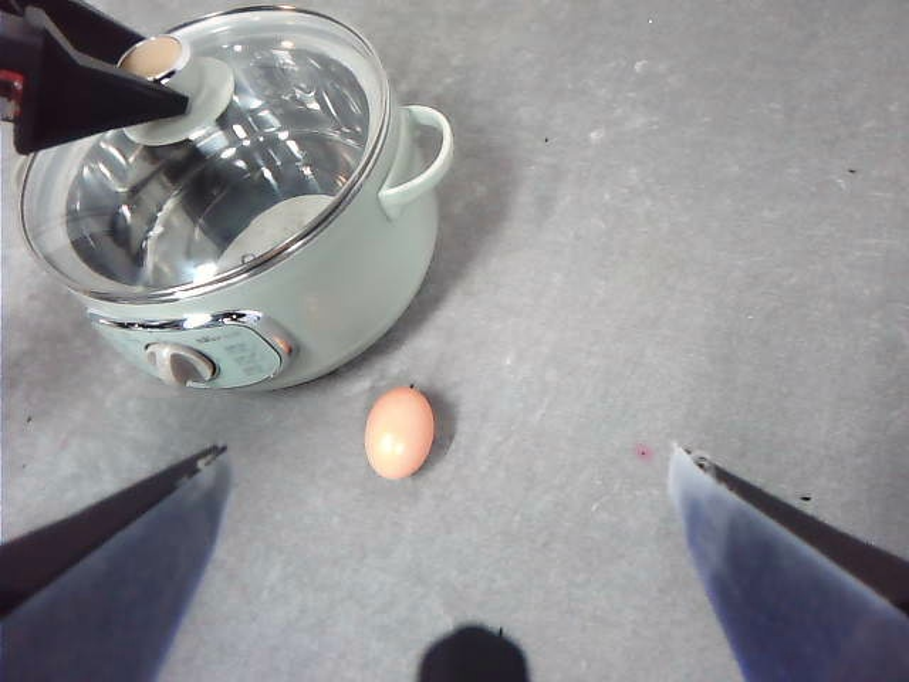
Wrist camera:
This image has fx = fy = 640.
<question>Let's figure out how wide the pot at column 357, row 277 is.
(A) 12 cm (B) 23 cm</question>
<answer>(B)</answer>
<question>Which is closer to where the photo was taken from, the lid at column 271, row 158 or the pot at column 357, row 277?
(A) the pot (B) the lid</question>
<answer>(A)</answer>
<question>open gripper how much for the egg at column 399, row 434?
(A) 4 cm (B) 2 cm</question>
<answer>(A)</answer>
